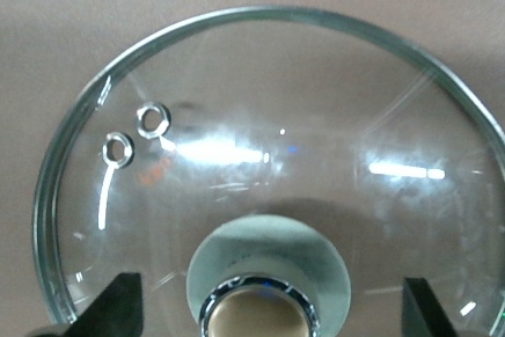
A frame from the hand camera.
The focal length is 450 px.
What translation, sideways and vertical only, points the jaws at the lid at 263,124?
a: left by 0.3 in; up by 2.4 in b: left by 0.3 in; down by 2.4 in
a: left by 0.3 in; up by 2.4 in
After a 2.7 in push forward along its pointing axis, is the end effector still shy of the lid at 263,124?
a: No b: Yes
a: No
